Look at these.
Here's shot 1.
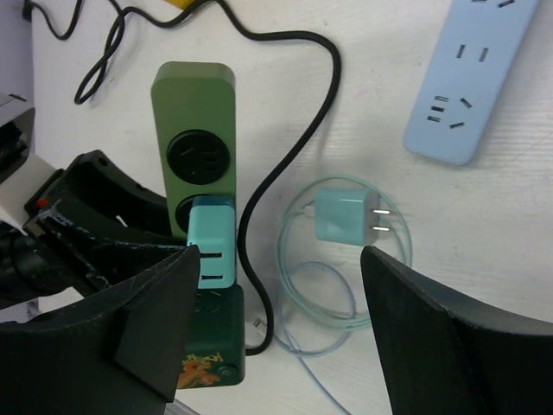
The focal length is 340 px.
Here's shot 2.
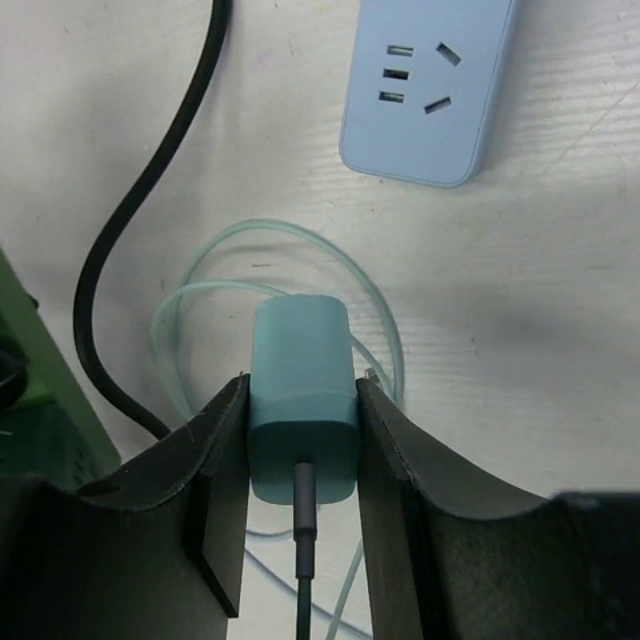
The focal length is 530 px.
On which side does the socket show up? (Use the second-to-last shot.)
right
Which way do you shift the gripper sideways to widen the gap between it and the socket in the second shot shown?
left
